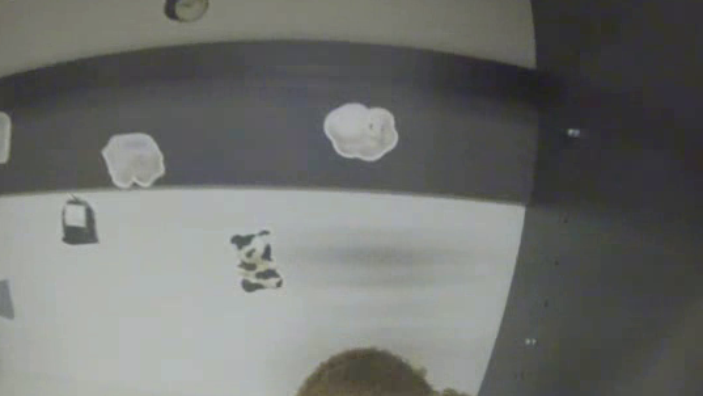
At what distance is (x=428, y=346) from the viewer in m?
0.323

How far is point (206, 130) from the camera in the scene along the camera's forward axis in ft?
0.911

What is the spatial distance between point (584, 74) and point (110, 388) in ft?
1.564

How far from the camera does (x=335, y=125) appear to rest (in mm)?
286

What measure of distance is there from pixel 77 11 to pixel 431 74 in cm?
26.8

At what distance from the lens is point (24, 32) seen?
9.54 inches

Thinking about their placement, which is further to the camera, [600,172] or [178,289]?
[178,289]

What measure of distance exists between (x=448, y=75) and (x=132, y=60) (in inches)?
8.71

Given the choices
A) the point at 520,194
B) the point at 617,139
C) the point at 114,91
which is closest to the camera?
the point at 617,139

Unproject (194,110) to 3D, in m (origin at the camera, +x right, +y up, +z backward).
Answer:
(-0.105, 0.073, -0.274)

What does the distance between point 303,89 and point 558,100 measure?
17.5 centimetres

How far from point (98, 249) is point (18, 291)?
10.7 cm

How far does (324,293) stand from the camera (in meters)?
0.306

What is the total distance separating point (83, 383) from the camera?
30.1cm

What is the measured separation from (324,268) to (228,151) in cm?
11.8

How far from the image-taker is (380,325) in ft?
1.037

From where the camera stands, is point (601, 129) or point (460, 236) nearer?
point (601, 129)

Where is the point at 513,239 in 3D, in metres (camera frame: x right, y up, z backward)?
(0.128, -0.031, -0.313)

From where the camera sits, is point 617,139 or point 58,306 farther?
point 58,306

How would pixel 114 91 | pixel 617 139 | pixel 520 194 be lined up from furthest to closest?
pixel 520 194 > pixel 114 91 > pixel 617 139

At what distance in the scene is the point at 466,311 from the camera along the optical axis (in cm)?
32.1

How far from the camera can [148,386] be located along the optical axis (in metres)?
0.308

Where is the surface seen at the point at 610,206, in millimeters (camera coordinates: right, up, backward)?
(146, 4, -206)
